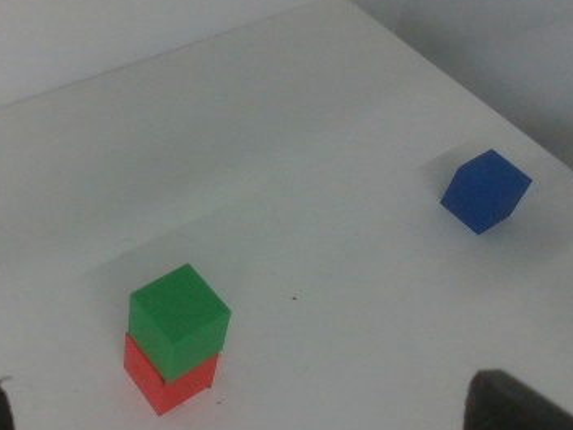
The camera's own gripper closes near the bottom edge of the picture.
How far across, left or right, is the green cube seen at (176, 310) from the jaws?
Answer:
In the left-right direction, the green cube seen at (176, 310) is displaced from the claw by 0.029 metres to the left.
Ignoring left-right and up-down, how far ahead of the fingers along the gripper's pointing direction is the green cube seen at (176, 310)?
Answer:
The approach-axis offset between the TCP and the green cube seen at (176, 310) is 0.338 metres.
